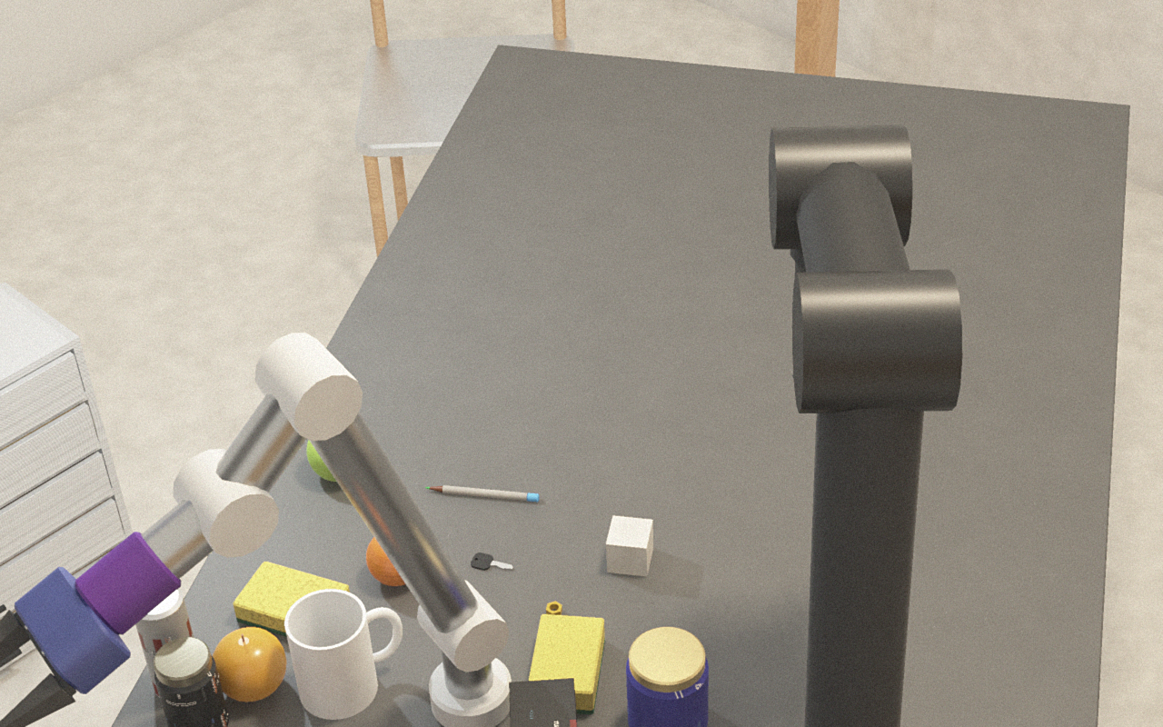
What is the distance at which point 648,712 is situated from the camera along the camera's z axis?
5.954ft

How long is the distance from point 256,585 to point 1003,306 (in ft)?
3.374

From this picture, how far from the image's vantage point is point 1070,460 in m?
2.156

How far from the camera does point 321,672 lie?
1852mm

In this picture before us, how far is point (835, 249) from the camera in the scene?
146.6 centimetres

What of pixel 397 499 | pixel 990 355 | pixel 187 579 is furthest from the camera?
pixel 187 579

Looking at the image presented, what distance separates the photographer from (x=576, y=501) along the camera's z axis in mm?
2136

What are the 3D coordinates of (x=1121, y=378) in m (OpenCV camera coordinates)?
(1.083, 0.030, 3.680)

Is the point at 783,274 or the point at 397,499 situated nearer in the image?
the point at 397,499

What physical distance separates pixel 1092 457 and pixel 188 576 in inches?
71.08

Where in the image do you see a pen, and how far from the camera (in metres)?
(486,492), 2.140 metres

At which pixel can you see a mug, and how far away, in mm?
[342,665], 1852 mm

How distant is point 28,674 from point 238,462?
1850 mm

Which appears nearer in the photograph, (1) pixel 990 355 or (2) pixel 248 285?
(1) pixel 990 355

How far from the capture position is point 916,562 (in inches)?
80.24

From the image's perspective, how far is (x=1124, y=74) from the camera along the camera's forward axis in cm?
407.3

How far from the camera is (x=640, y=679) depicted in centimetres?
179.8

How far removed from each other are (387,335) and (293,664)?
1.997 feet

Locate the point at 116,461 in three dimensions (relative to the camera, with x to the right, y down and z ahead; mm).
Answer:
(-914, 192, 3608)
